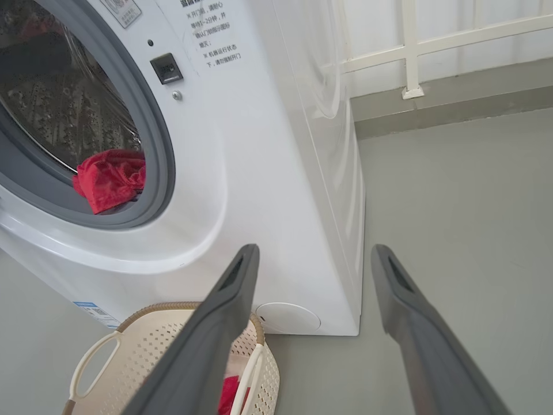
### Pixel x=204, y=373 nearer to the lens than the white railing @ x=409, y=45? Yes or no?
yes

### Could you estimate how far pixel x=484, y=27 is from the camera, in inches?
Estimated at 35.2 in.

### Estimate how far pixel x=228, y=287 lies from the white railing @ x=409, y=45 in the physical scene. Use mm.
Estimated: 1140 mm.

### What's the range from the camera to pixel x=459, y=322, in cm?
43.6 cm.

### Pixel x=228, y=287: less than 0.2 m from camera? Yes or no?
yes

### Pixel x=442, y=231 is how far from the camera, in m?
That's 0.602 m.

